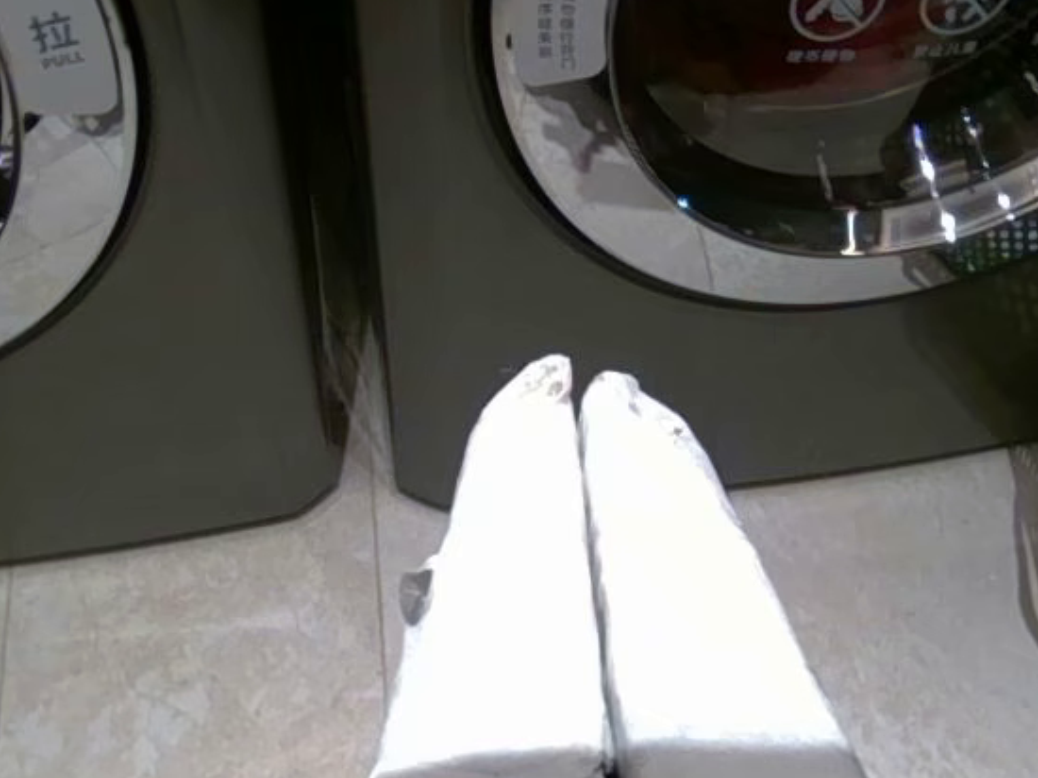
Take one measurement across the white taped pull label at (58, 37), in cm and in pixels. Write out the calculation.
Actual span ≈ 5.5 cm
Endpoints: (6, 56), (104, 22)
Apparent span = √((104 - 6)² + (56 - 22)²) = 104 px
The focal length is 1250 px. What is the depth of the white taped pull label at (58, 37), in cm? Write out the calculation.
Distance from the camera = focal length · actual span / apparent span = 1250 · 5.5 / 104 = 66.1 cm
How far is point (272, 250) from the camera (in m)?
0.855
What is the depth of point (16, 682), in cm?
108.4
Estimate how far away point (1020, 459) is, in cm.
117.5
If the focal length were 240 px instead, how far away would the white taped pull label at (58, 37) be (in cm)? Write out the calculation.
Distance from the camera = focal length · actual span / apparent span = 240 · 5.5 / 104 = 12.7 cm
